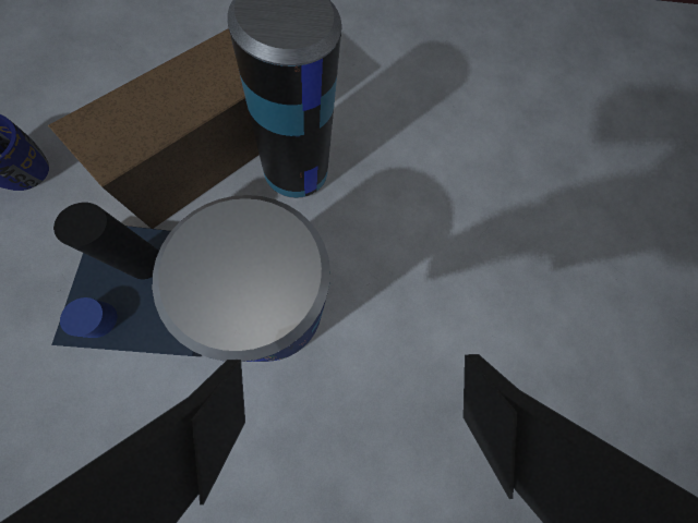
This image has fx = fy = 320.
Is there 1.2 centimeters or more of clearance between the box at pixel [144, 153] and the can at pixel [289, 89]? no
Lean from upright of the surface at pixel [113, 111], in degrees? 90
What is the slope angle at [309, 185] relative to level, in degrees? 90
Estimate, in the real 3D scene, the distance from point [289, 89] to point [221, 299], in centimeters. 10.5
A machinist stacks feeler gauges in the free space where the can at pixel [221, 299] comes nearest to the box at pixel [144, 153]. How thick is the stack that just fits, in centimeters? 7.0
